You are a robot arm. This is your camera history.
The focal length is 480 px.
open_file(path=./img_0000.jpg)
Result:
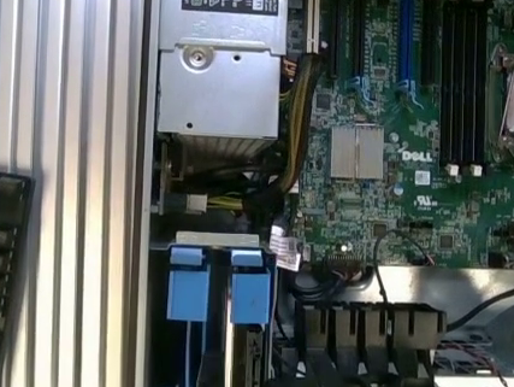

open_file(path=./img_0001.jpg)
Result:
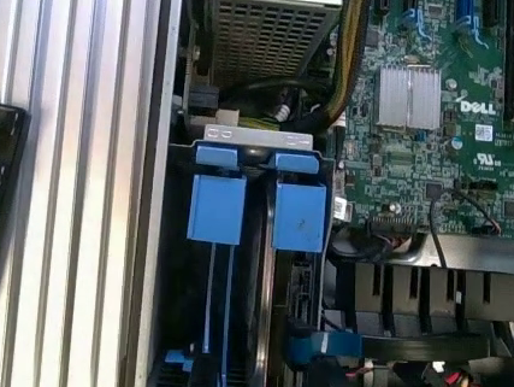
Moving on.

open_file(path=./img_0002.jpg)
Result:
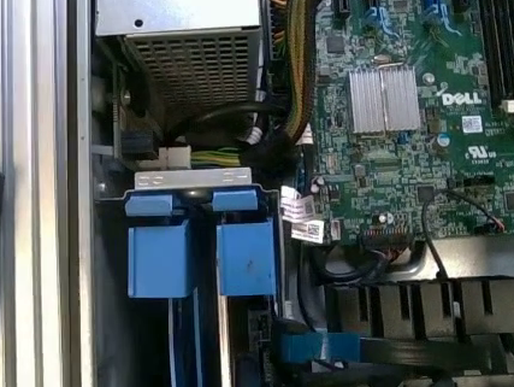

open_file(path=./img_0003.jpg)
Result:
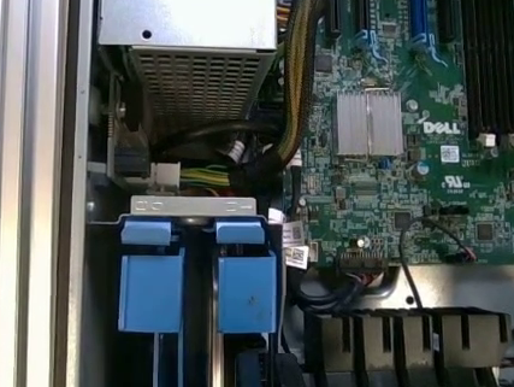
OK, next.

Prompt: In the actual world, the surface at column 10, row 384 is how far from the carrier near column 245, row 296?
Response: about 223 mm

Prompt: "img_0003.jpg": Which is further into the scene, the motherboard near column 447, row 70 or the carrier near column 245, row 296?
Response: the motherboard

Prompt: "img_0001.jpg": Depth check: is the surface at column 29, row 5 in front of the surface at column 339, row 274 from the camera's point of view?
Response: no

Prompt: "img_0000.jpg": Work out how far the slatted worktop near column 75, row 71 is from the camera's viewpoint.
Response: about 397 mm

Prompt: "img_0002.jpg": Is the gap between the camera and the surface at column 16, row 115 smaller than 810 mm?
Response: yes

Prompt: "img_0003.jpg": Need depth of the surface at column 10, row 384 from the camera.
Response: about 299 mm

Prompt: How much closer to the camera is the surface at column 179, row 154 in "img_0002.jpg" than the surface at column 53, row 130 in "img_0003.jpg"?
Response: 85 mm

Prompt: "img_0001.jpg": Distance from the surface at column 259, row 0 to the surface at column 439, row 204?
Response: about 215 mm

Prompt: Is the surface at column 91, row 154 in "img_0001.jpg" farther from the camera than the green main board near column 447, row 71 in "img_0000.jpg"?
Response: no

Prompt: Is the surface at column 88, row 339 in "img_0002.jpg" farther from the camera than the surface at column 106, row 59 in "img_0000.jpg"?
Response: no

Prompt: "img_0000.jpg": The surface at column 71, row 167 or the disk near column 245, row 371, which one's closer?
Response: the disk near column 245, row 371

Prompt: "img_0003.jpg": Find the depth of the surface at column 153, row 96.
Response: about 212 mm

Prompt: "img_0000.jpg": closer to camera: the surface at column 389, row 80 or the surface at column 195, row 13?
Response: the surface at column 195, row 13

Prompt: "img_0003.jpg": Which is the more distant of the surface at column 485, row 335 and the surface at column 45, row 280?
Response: the surface at column 45, row 280

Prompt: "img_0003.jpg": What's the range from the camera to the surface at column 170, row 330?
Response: about 161 mm

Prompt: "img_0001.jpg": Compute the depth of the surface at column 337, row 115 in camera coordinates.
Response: about 266 mm

